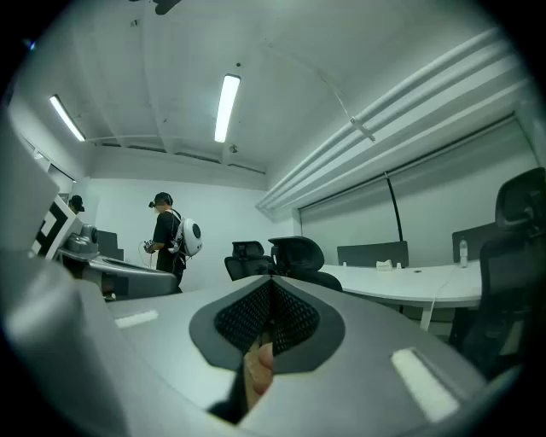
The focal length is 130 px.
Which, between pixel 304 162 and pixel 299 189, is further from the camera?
pixel 299 189

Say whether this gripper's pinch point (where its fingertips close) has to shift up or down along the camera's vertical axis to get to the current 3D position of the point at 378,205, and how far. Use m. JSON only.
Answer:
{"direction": "up", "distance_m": 0.176}

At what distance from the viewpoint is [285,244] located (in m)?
0.59

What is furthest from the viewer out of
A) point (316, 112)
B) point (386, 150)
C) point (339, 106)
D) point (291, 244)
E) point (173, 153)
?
point (173, 153)

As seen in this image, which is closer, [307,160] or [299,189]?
[307,160]

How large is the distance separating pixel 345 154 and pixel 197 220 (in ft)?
9.14

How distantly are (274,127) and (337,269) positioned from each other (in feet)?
8.48

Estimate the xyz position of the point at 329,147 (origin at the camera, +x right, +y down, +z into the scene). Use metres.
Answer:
(0.569, -0.696, 1.164)

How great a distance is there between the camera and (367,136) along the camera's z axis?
94.7 centimetres

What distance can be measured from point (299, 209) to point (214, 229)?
1832mm

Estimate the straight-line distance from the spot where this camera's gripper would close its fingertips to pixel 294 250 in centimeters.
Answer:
49.0

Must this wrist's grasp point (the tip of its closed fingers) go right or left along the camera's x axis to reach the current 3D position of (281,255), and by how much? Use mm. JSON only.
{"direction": "right", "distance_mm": 45}

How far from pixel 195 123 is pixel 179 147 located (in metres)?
1.01

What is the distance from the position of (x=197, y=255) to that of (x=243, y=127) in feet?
8.67

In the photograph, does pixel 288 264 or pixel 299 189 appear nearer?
pixel 288 264

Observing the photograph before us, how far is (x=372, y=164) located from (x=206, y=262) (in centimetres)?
307.4

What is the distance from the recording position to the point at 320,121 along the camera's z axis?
5.860 feet

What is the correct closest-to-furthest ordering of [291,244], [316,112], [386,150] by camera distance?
[291,244] → [386,150] → [316,112]

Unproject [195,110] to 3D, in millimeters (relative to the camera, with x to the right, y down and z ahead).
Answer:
(-1340, -1805, 1644)

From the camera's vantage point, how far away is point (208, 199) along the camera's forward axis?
2638 millimetres

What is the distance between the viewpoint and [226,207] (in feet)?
9.13

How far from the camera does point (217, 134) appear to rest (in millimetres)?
1763

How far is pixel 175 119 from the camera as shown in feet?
5.62

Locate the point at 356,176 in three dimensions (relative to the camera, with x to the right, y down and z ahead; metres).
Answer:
(1.030, -0.492, 1.418)

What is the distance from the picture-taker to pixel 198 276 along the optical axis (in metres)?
2.13

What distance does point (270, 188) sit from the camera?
3.28 meters

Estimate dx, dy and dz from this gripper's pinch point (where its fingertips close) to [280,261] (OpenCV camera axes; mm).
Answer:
(37, 161, 471)
